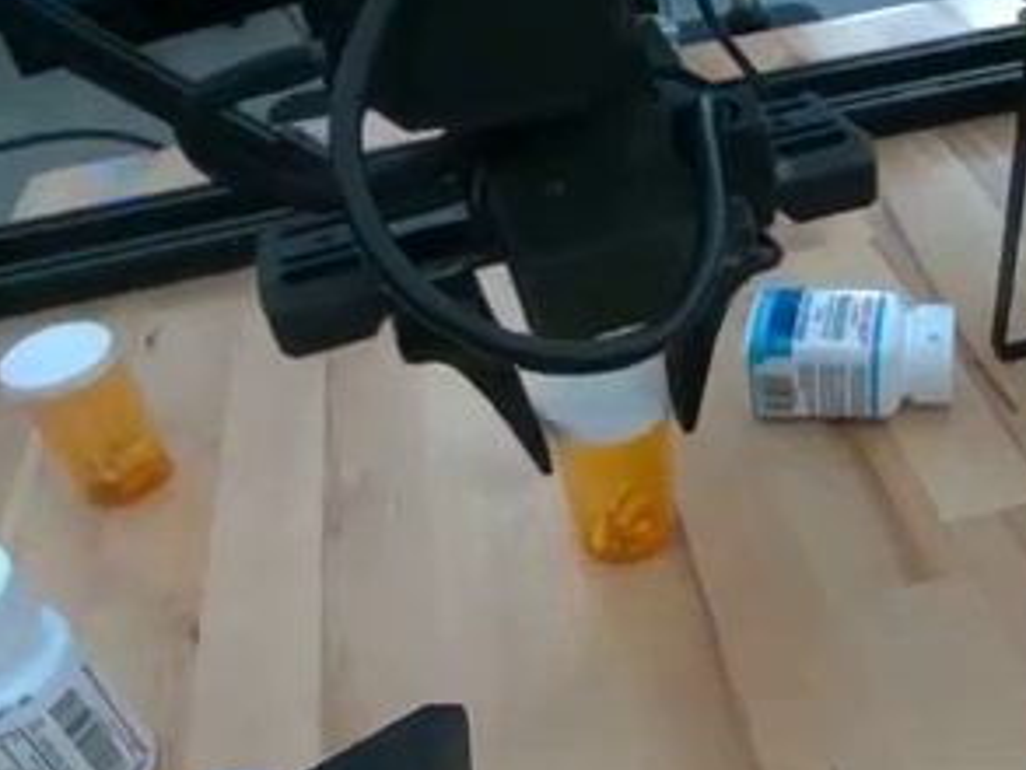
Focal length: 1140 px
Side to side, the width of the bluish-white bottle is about 53 millimetres.
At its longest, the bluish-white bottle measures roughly 82 millimetres.
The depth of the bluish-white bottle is 444 millimetres.
